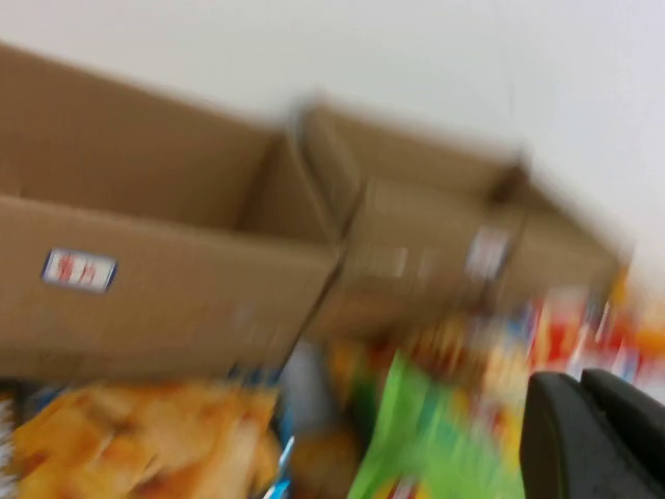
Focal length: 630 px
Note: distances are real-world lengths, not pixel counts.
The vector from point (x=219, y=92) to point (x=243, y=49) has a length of 4.6 centimetres.
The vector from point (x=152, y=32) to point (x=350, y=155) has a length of 21.9 centimetres.
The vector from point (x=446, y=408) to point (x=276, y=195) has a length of 25.0 centimetres.
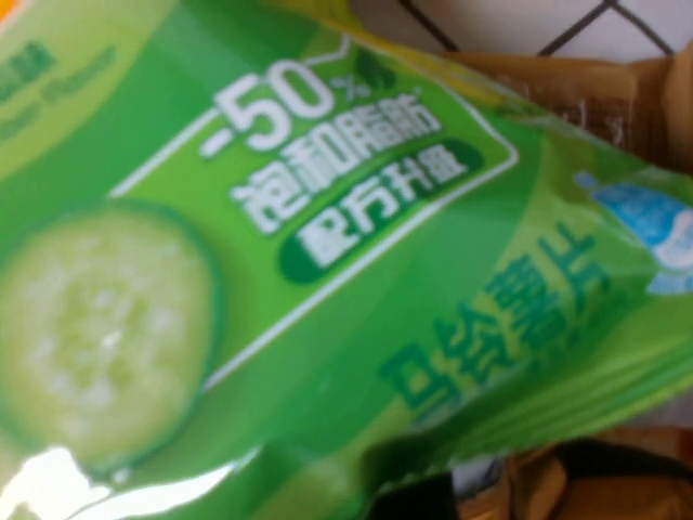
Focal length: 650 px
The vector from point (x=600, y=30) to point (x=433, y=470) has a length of 14.3 centimetres.
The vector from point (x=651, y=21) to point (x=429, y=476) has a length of 15.2 centimetres.
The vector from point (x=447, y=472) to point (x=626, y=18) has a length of 14.7 centimetres.
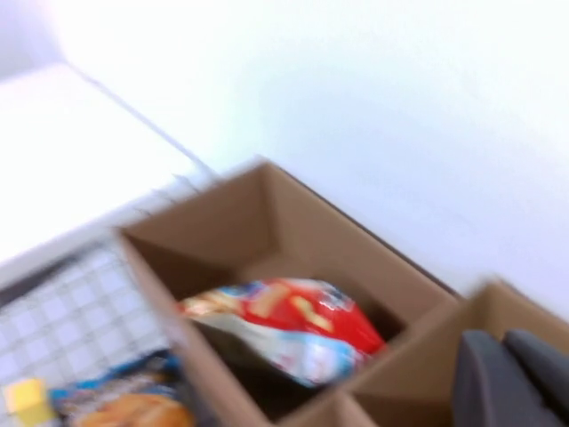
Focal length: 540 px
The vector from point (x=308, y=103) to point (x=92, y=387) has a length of 39.4 centimetres.
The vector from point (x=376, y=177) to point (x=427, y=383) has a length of 20.6 centimetres.
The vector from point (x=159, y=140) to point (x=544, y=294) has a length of 70.6 centimetres.
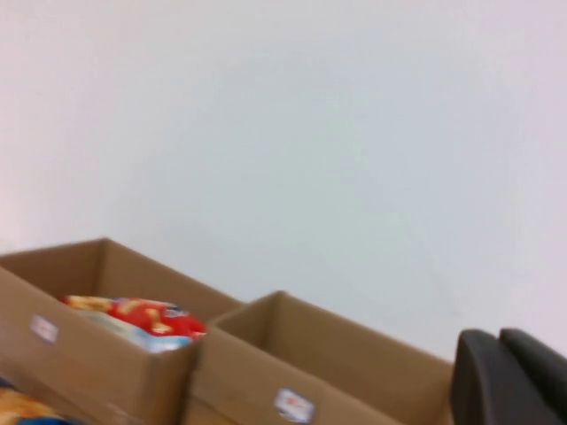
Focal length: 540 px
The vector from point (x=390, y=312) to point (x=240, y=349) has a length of 23.2 centimetres.
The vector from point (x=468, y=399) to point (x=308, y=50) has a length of 66.5 centimetres.
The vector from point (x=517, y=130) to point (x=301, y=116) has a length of 27.0 centimetres.
